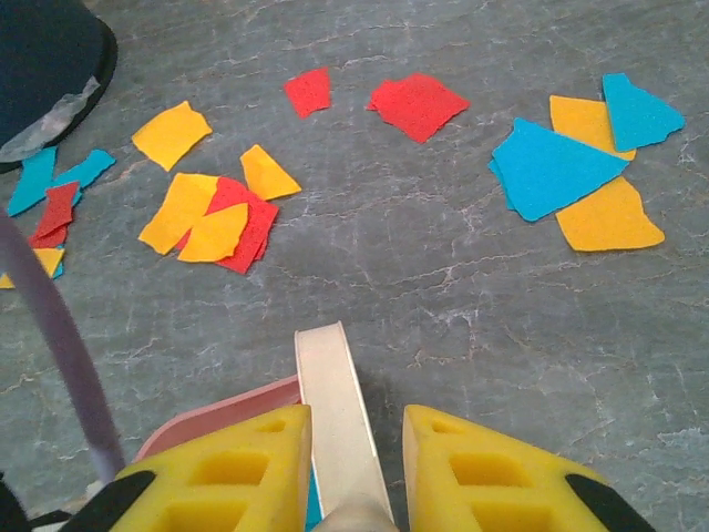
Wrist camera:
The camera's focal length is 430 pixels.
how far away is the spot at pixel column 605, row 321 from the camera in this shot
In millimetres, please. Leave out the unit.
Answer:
245
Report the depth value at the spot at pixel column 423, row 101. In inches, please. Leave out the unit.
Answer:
13.4
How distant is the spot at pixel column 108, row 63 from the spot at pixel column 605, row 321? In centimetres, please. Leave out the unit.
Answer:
50.4
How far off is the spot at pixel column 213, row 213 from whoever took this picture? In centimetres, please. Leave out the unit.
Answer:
33.6
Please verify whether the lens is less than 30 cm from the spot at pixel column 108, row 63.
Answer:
No.
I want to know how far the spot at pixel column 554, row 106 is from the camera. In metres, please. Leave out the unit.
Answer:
0.311
